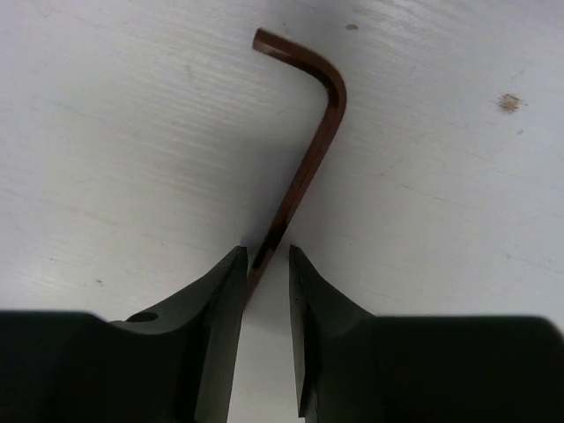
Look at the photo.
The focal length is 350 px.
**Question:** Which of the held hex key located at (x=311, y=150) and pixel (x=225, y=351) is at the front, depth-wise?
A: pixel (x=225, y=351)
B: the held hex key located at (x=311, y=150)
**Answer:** A

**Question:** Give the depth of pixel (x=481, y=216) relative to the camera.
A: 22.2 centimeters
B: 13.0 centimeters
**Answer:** B

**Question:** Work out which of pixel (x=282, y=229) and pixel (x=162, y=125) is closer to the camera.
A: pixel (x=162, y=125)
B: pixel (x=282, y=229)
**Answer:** A

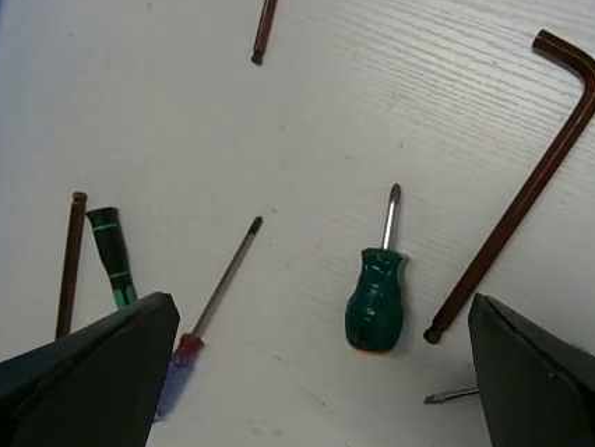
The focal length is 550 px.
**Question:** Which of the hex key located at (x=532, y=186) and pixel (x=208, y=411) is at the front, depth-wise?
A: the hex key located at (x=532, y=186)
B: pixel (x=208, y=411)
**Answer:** A

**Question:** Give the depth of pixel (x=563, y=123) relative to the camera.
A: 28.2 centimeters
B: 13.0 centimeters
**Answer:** A

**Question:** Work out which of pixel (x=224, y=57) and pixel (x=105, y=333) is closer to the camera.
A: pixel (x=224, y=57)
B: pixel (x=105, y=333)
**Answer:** B

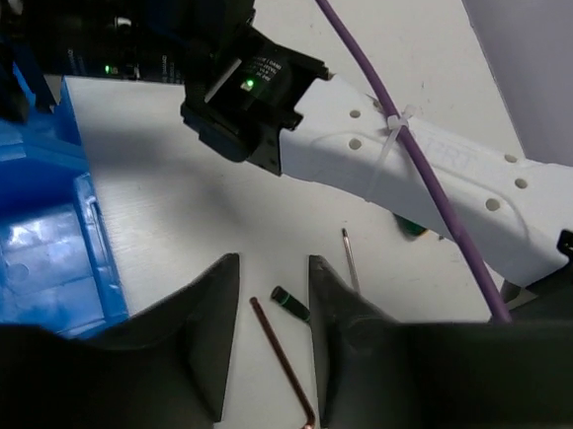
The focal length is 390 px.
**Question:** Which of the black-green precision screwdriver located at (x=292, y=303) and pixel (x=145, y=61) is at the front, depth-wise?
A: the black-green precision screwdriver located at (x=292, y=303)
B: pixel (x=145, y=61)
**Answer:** B

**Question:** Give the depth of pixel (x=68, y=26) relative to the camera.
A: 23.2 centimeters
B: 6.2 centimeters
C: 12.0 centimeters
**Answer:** A

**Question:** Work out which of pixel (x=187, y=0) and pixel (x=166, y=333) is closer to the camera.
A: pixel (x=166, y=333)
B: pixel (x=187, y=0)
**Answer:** A

